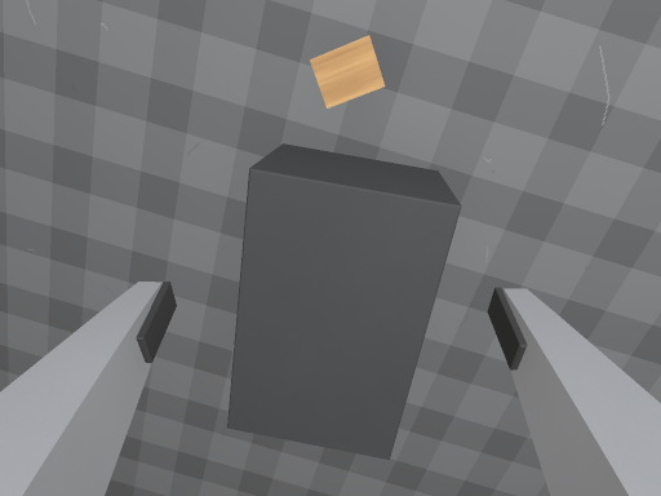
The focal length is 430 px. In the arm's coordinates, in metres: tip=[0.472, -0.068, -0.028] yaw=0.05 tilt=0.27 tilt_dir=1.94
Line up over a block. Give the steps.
Block: at (347, 71)
Where the gripper would land: (345, 227)
Error right in the picture ≈ -0.005 m
Error up in the picture ≈ 0.061 m
Picture right, in the arm's axes = (cos(yaw), sin(yaw)) = (cos(0.05), sin(0.05)) = (0.999, 0.050)
Picture up, in the arm's axes = (-sin(yaw), cos(yaw)) = (-0.050, 0.999)
Move = error right * picture right + error up * picture up = -0.005 * (0.999, 0.050) + 0.061 * (-0.050, 0.999) = (-0.008, 0.061) m
Target = tip + move = (0.472, -0.068) + (-0.008, 0.061) = (0.464, -0.007) m
Distance to move = sqrt((-0.008)^2 + 0.061^2) = 0.062 m
Lined up before the move (within 0.02 m)? 0.062 >= 0.02, so no
